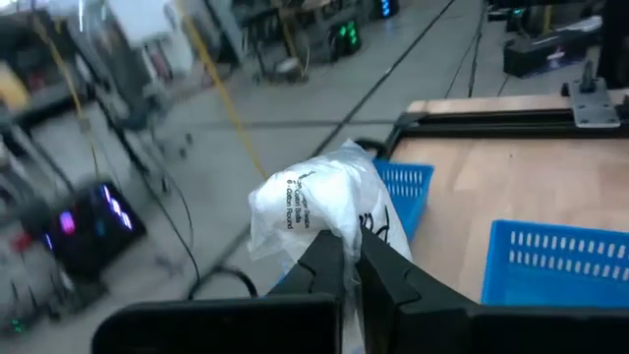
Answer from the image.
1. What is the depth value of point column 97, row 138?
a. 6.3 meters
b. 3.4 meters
b.
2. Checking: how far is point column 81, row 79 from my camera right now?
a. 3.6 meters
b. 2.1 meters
b.
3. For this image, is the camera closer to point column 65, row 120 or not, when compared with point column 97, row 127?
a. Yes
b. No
a.
